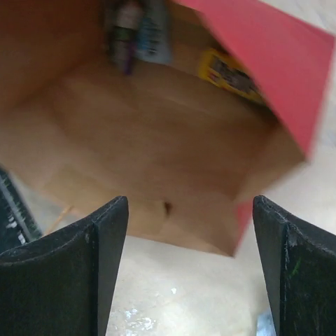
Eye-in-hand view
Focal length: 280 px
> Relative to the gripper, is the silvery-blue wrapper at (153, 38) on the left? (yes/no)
Yes.
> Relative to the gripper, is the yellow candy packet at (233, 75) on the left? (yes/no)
No.
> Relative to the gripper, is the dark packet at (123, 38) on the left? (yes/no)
Yes.
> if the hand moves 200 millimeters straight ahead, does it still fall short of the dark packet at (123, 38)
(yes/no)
Yes.
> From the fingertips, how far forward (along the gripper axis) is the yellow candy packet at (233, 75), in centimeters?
25.4 centimeters.
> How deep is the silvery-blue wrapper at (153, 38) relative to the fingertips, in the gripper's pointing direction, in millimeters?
317 millimeters.
